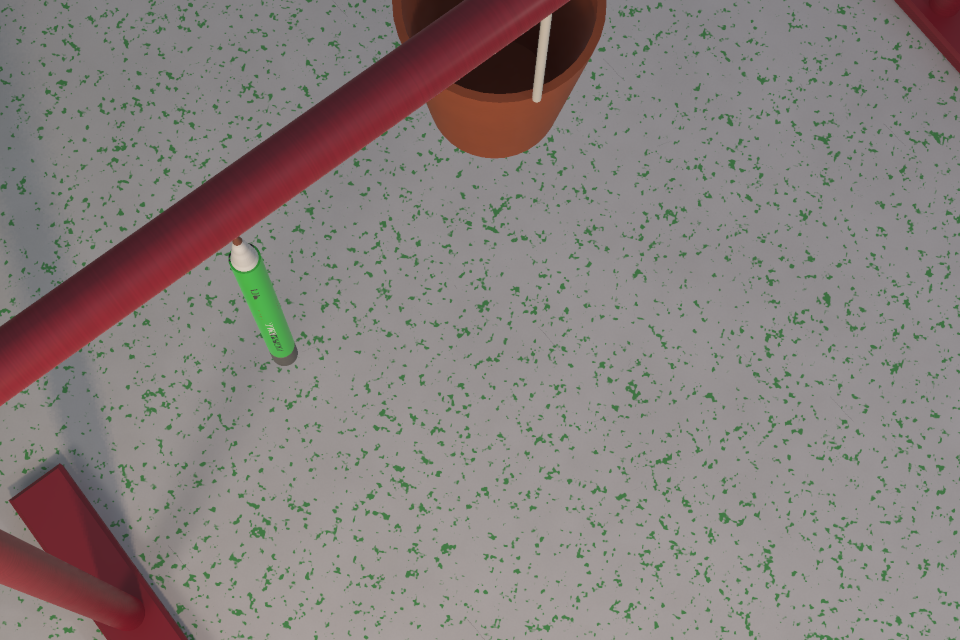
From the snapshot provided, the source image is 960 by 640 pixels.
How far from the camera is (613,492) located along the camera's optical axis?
2.743 feet

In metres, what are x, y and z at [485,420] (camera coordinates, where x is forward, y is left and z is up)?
(0.844, -0.003, -0.050)

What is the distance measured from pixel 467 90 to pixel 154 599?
36.6 centimetres

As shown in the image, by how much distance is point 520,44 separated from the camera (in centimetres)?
63.6

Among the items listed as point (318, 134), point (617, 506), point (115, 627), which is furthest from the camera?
point (617, 506)

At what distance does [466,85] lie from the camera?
0.632 meters

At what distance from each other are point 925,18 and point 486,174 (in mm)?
245

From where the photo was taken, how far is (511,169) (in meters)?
0.878

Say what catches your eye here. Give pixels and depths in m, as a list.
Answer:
- pen (262, 301): 0.519 m

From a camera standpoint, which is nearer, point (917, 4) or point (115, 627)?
point (115, 627)

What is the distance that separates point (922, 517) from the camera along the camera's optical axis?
83.5 cm

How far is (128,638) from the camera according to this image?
2.636 feet

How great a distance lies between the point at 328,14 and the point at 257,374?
198 millimetres

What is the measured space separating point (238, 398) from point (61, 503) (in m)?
0.099

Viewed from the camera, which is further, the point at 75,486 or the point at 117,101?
the point at 117,101

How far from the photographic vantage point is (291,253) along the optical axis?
0.865 m

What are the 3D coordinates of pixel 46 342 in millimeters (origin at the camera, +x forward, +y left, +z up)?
(429, 110, -6)

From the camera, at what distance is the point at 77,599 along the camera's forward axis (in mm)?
673
